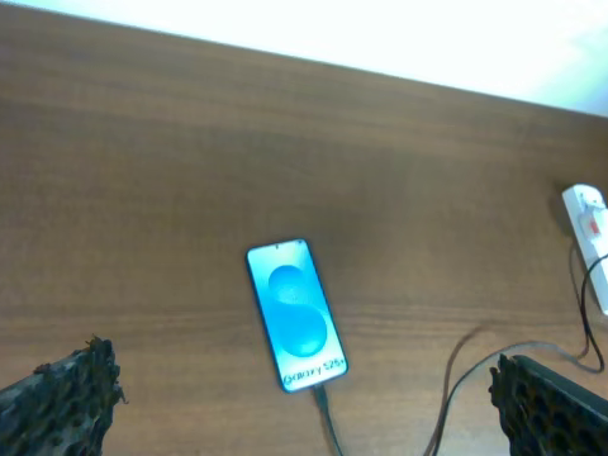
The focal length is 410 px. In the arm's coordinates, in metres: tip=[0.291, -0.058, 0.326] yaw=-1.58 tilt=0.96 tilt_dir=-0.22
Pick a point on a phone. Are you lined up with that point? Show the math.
Phone: at (297, 317)
Where the gripper would land if lowered straight down: (206, 420)
Error right in the picture ≈ 0.083 m
Error up in the picture ≈ 0.105 m
Picture right, in the arm's axes = (cos(yaw), sin(yaw)) = (cos(-1.58), sin(-1.58)) = (-0.009, -1.000)
Picture up, in the arm's axes = (-sin(yaw), cos(yaw)) = (1.000, -0.009)
Move = error right × picture right + error up × picture up = 0.083 × (-0.009, -1.000) + 0.105 × (1.000, -0.009) = (0.104, -0.084) m
New position = tip + move = (0.291, -0.058) + (0.104, -0.084) = (0.395, -0.142) m
Distance to move = √(0.104² + (-0.084)²) = 0.134 m
Lined up (within 0.02 m)? 0.134 ≥ 0.02, so no
